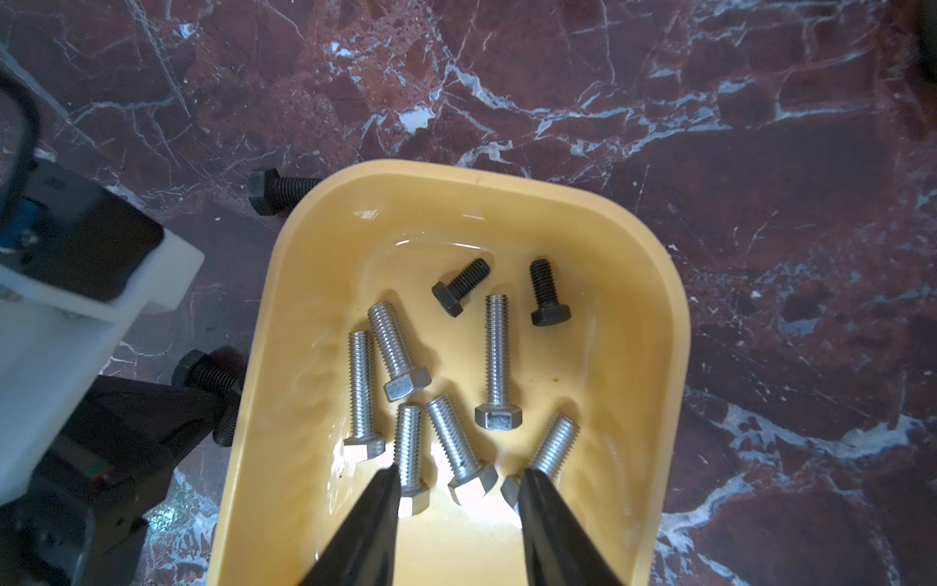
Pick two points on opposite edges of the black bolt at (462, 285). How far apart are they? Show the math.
Physical span ≈ 3.3 cm
Opposite edges: (441, 304), (487, 264)
Span in pixels = √((487 - 441)² + (304 - 264)²) = 61 px
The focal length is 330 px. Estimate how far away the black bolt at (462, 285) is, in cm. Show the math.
Distance from the camera = focal length × physical span / span in pixels = 330 × 3.3 / 61 = 17.9 cm
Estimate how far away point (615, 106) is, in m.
0.186
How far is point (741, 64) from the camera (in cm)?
17.8
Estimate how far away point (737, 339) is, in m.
0.174
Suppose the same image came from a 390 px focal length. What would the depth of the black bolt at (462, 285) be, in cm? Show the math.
Distance from the camera = focal length × physical span / span in pixels = 390 × 3.3 / 61 = 21.1 cm
